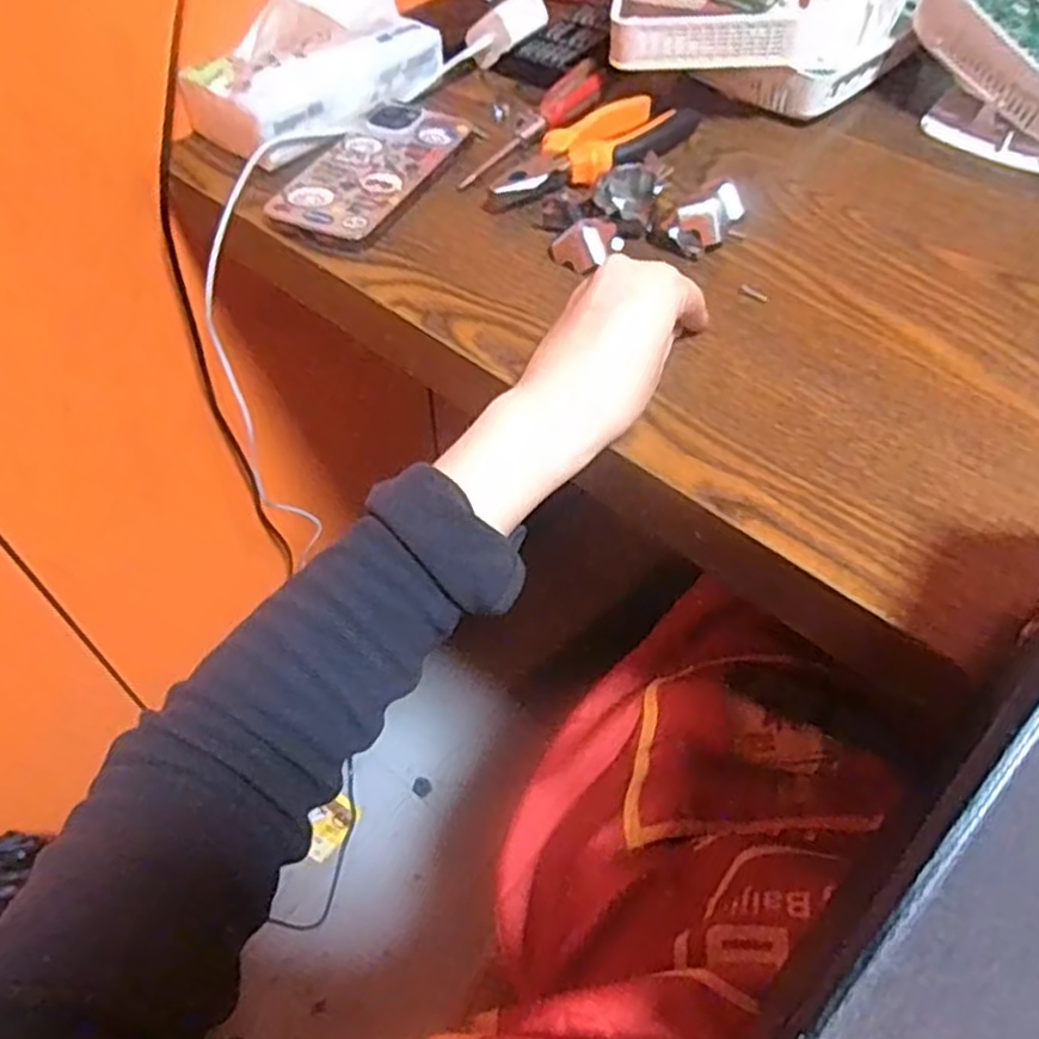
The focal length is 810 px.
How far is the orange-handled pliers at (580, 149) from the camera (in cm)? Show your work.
Opposite edges: (490, 203), (693, 110)
True span parallel to the image plane ~ 13.4 cm
Span in the image = sqrt((693 - 490)**2 + (203 - 110)**2) = 223 px
Distance = focal length * true span / span in the image = 810 * 13.4 / 223 = 48.7 cm
